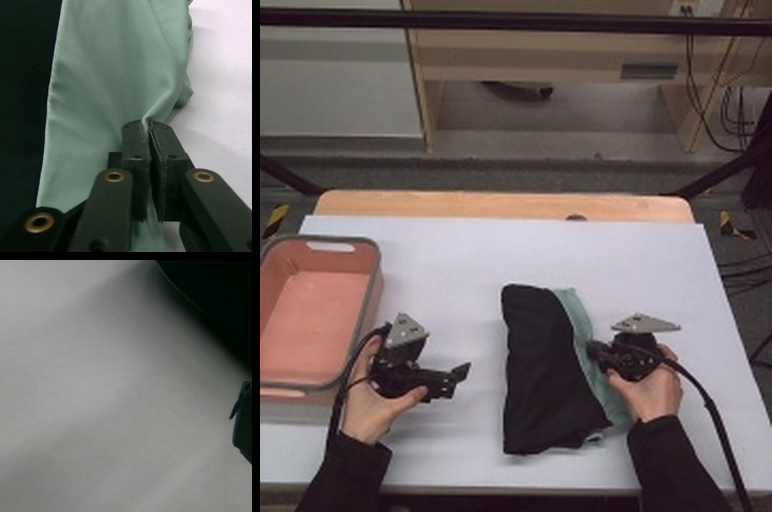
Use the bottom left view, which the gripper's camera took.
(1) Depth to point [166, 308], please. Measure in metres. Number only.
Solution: 0.207
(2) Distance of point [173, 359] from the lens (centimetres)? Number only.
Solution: 18.2
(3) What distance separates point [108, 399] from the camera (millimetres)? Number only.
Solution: 155
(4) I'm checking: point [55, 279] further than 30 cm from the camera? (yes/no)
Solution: No
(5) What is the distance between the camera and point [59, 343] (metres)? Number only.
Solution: 0.166
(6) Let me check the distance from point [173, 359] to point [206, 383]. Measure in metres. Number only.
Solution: 0.023
